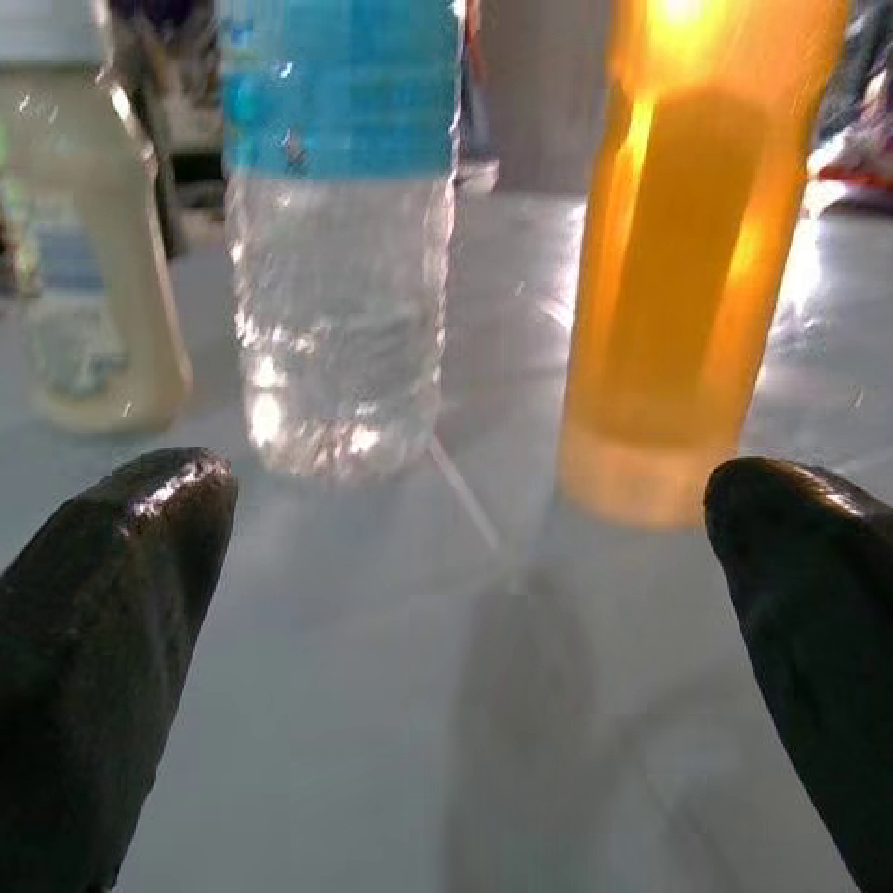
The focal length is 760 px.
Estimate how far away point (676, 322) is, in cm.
20.3
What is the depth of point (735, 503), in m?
0.095
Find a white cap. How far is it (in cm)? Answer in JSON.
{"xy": [43, 32], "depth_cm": 21.7}
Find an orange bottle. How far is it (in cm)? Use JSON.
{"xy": [717, 82], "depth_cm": 17.7}
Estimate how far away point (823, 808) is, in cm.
7.6
